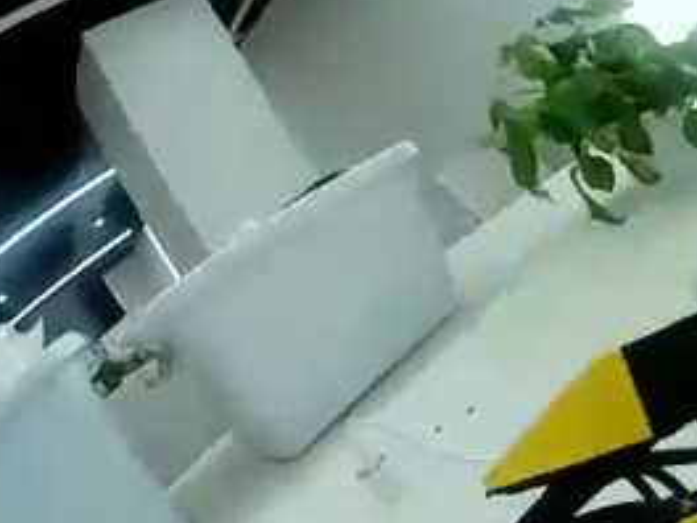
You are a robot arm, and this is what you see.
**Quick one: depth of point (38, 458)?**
Roughly 49.5 cm.

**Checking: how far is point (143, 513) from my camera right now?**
Its depth is about 55.1 cm.

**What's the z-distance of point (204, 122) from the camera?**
Close to 289.3 cm.

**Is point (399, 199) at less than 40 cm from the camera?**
No

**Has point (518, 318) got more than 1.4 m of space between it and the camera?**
No

